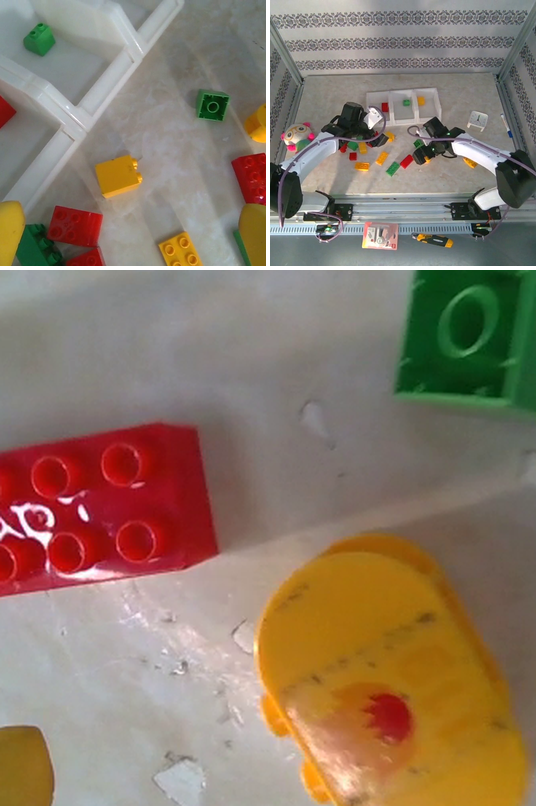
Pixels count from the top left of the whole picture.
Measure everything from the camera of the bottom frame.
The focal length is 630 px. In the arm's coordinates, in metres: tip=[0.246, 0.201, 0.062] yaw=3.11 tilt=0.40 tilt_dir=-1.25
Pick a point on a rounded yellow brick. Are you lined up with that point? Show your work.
Rounded yellow brick: at (388, 706)
Spot straight below the gripper: (377, 701)
Offset right in the picture: about 0.002 m
Offset up in the picture: about -0.001 m
Picture right, in the arm's axes = (cos(yaw), sin(yaw)) = (cos(3.11), sin(3.11)) = (-1.000, 0.032)
Picture up, in the arm's axes = (-sin(yaw), cos(yaw)) = (-0.032, -1.000)
Move = offset right * picture right + offset up * picture up = 0.002 * (-1.000, 0.032) + (-0.001) * (-0.032, -1.000) = (-0.002, 0.001) m
New position = tip + move = (0.246, 0.201) + (-0.002, 0.001) = (0.244, 0.202) m
Length of the move = sqrt((-0.002)^2 + 0.001^2) = 0.002 m
Lined up (within 0.02 m)? 0.002 < 0.02, so yes
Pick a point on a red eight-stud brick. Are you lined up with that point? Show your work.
Red eight-stud brick: at (58, 530)
Spot straight below the gripper: (377, 701)
Offset right in the picture: about -0.070 m
Offset up in the picture: about 0.031 m
Picture right, in the arm's axes = (cos(yaw), sin(yaw)) = (cos(3.11), sin(3.11)) = (-1.000, 0.032)
Picture up, in the arm's axes = (-sin(yaw), cos(yaw)) = (-0.032, -1.000)
Move = offset right * picture right + offset up * picture up = -0.070 * (-1.000, 0.032) + 0.031 * (-0.032, -1.000) = (0.069, -0.033) m
New position = tip + move = (0.246, 0.201) + (0.069, -0.033) = (0.315, 0.168) m
Length of the move = sqrt(0.069^2 + (-0.033)^2) = 0.076 m
Lined up (within 0.02 m)? 0.076 >= 0.02, so no
